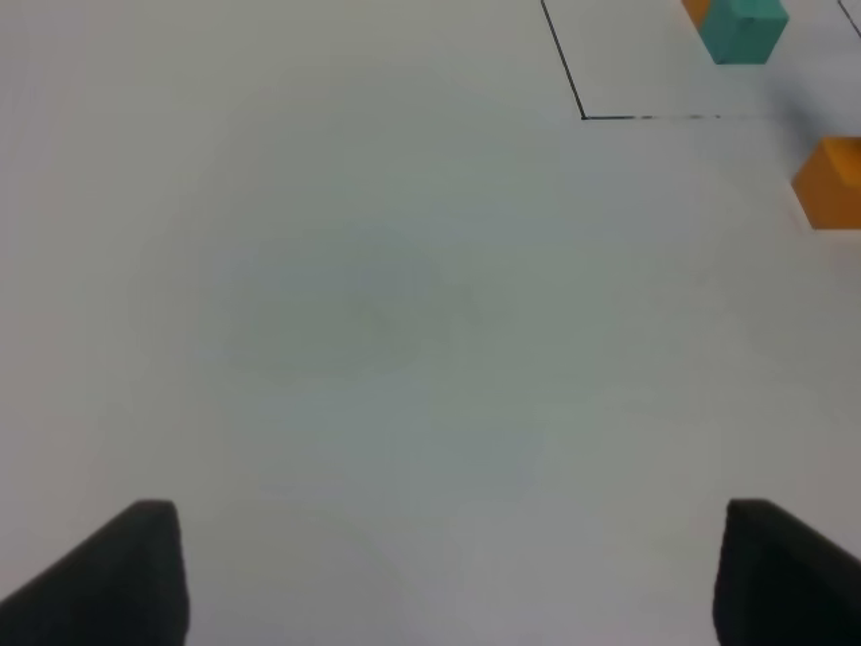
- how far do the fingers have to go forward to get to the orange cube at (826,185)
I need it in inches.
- 14.7 inches.
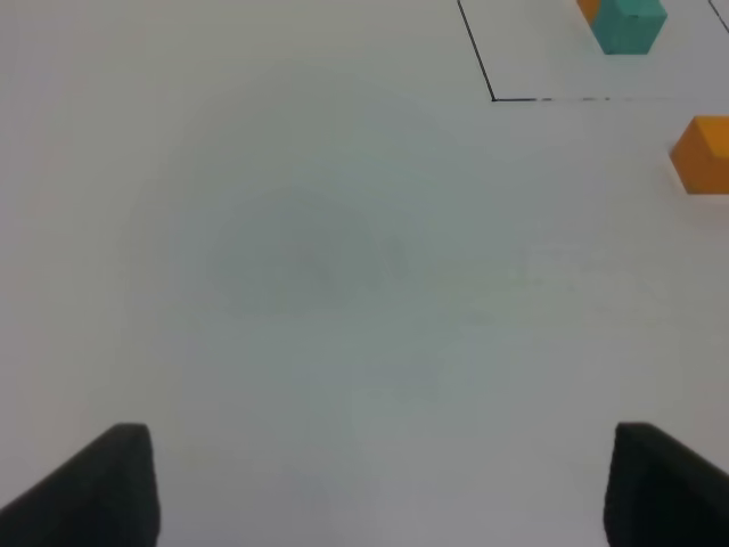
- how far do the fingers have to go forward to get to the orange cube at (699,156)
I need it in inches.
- 14.7 inches.
